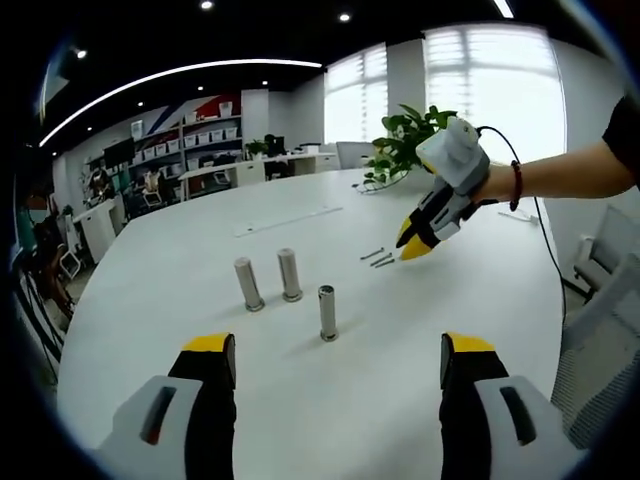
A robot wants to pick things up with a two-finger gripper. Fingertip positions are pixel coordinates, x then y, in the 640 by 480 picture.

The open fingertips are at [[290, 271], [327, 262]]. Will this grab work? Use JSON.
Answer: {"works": false, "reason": "finger_hits_object"}

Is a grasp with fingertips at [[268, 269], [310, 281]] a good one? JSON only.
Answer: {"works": true}

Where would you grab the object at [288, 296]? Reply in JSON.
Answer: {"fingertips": [[271, 277], [305, 272]]}

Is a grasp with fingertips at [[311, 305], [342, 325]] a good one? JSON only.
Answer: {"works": true}

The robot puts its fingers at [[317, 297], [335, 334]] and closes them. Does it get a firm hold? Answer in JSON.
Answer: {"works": true}

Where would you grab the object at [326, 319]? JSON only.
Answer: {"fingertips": [[308, 314], [346, 313]]}

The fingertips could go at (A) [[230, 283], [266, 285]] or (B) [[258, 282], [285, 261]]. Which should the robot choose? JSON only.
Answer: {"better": "A", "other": "finger_hits_object"}

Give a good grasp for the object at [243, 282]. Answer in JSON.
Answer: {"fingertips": [[232, 288], [264, 279]]}

